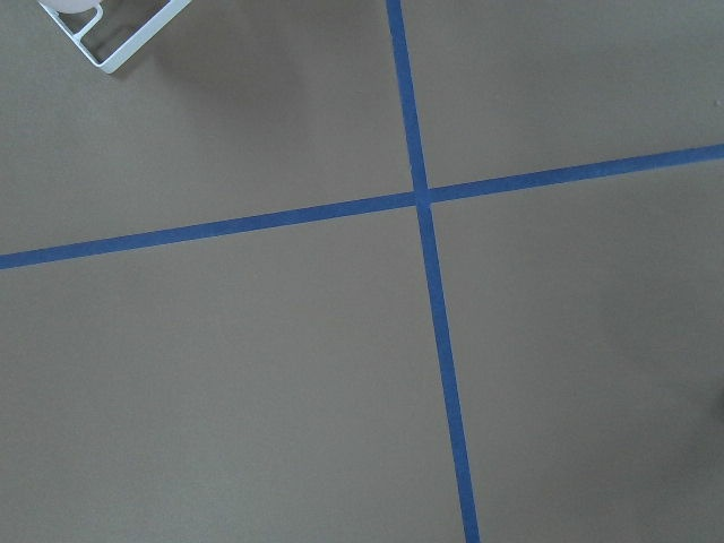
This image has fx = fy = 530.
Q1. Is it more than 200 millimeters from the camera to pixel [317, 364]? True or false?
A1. True

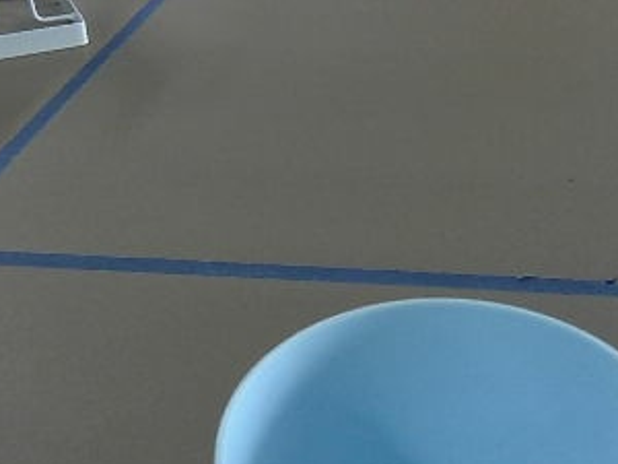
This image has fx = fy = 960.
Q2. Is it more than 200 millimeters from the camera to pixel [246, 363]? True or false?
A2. True

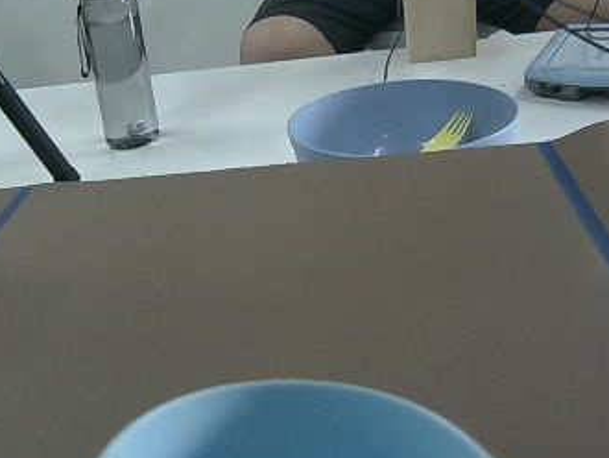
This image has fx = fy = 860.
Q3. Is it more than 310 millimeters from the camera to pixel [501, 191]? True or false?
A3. True

